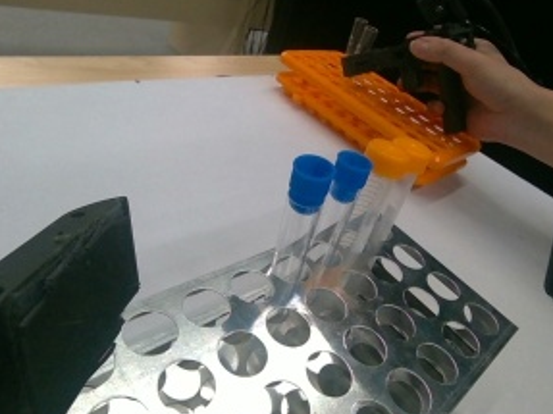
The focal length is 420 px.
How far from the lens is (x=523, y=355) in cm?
30.1

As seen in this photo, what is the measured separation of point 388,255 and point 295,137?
0.258 metres

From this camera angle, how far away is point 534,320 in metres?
0.334

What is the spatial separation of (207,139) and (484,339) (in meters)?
0.294

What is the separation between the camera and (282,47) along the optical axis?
5.200 feet

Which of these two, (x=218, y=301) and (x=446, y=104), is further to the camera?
(x=446, y=104)

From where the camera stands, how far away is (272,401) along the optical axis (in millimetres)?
142

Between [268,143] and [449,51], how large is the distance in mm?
198

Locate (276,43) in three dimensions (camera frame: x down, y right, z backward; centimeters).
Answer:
(-62.1, 0.1, -158.0)

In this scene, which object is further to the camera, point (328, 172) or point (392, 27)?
point (392, 27)

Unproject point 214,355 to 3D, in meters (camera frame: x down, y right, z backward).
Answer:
(0.053, -0.022, -0.150)

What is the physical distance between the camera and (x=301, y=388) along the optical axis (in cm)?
14.9

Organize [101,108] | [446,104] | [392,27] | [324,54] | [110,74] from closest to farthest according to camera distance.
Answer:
[101,108]
[446,104]
[110,74]
[324,54]
[392,27]

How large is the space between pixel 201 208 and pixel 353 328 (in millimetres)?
178

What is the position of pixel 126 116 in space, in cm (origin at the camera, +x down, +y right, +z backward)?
(-8.4, -13.8, -39.1)

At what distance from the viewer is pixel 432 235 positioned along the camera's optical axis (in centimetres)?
38.9

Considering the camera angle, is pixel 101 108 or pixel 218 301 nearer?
pixel 218 301

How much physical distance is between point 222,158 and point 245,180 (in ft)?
0.107

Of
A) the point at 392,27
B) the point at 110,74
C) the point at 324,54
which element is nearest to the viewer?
the point at 110,74

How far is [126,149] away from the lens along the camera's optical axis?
35.2 cm

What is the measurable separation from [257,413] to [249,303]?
0.147ft

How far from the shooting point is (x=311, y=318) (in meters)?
0.174

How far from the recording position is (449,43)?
0.394 meters
